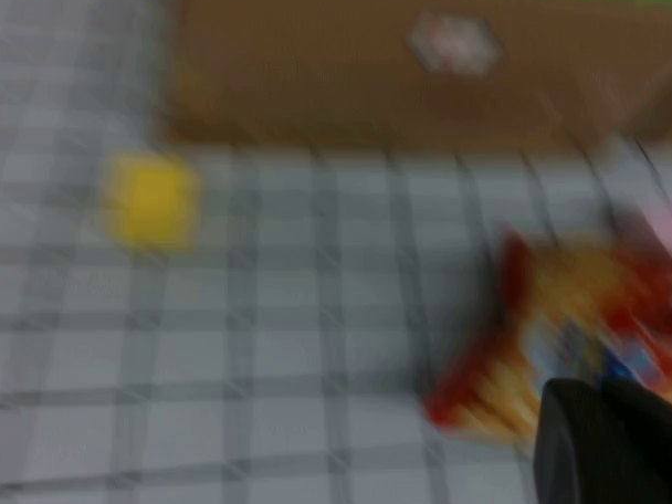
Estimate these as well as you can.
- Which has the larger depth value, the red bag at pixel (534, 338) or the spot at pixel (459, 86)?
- the spot at pixel (459, 86)
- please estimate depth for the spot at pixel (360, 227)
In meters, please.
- 0.434 metres
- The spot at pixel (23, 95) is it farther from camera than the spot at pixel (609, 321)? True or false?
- true
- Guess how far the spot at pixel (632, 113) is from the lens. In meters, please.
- 0.442 metres
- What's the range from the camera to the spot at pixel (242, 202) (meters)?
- 0.425 metres
